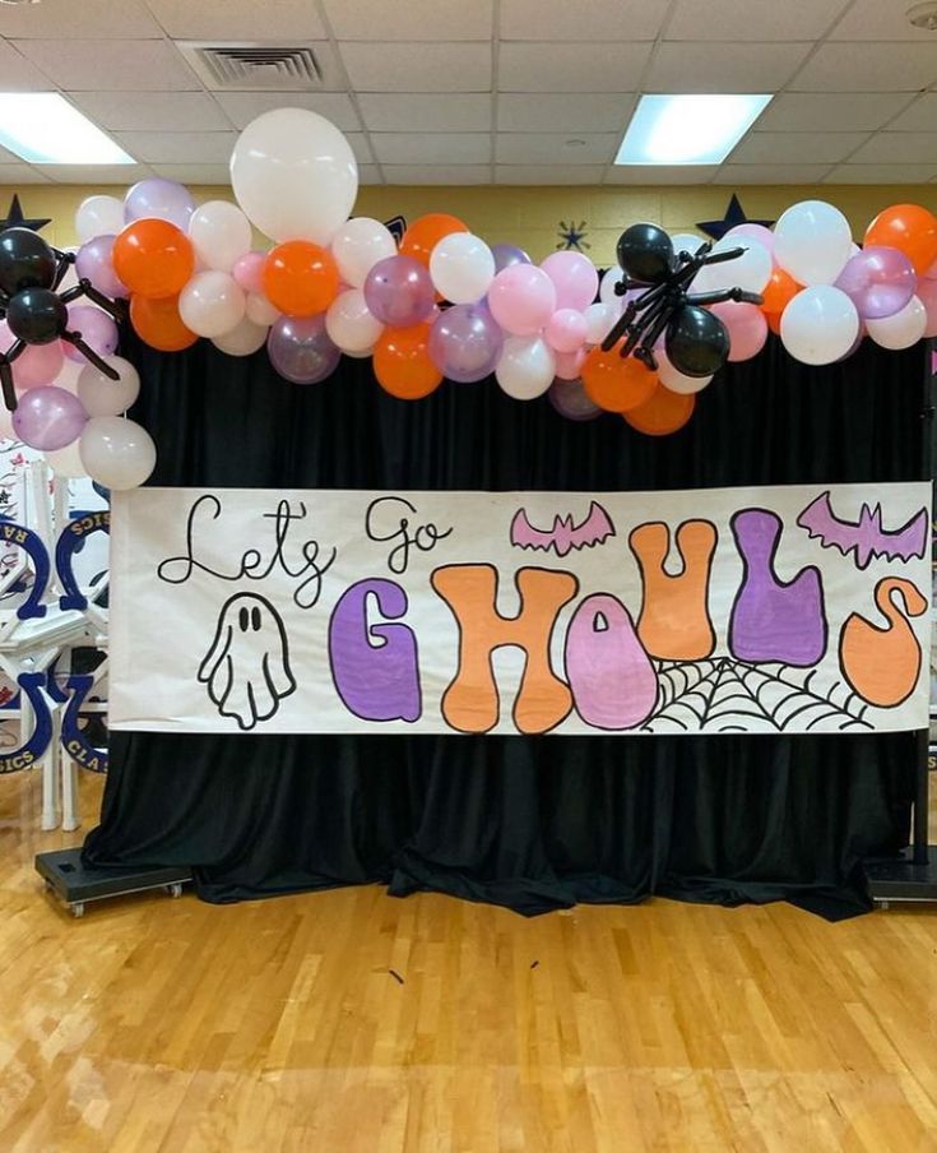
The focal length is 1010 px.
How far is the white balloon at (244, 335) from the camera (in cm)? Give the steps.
Edge pixels: (223, 353), (265, 325)
Real span: about 14.7 cm
Apparent span = sqrt((265 - 223)^2 + (353 - 325)^2) = 50 px
Distance from the camera = focal length * real span / apparent span = 1010 * 14.7 / 50 = 296.9 cm
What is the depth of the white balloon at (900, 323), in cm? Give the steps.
Edge pixels: (867, 336), (924, 305)
Real span: about 17.9 cm
Apparent span = sqrt((924 - 867)^2 + (336 - 305)^2) = 65 px
Distance from the camera = focal length * real span / apparent span = 1010 * 17.9 / 65 = 278.1 cm
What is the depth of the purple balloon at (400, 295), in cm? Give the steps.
Edge pixels: (400, 254), (400, 327)
Real span: about 19.5 cm
Apparent span = 327 - 254 = 73 px
Distance from the camera = focal length * real span / apparent span = 1010 * 19.5 / 73 = 269.8 cm
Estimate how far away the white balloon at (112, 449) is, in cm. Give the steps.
Edge pixels: (78, 453), (156, 453)
Real span: about 23.0 cm
Apparent span = 156 - 78 = 78 px
Distance from the camera = focal length * real span / apparent span = 1010 * 23.0 / 78 = 297.8 cm
